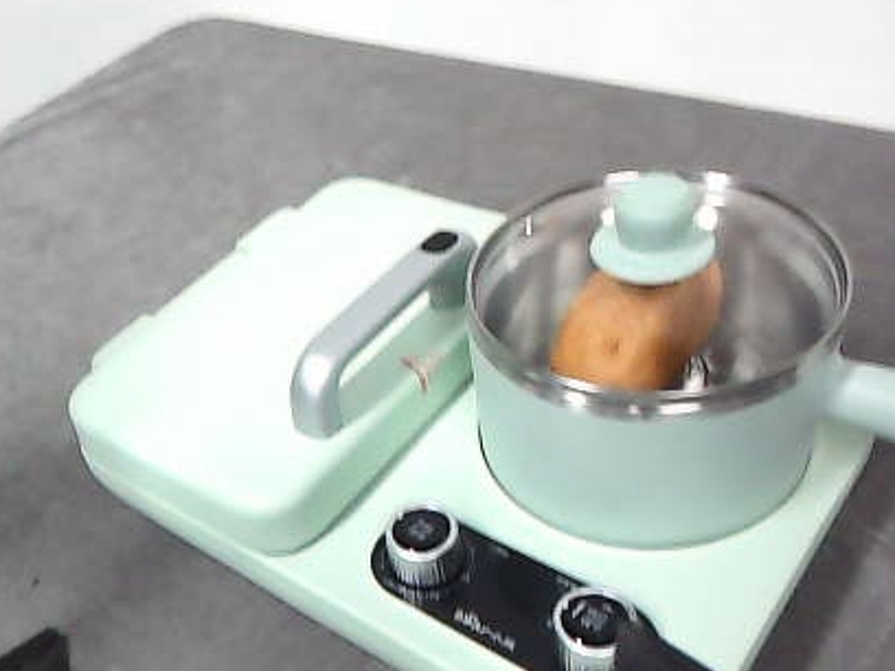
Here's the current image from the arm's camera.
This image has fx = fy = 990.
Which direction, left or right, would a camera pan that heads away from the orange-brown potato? left
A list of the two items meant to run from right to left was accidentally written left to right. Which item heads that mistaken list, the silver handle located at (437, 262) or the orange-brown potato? the silver handle
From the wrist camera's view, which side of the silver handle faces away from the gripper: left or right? right
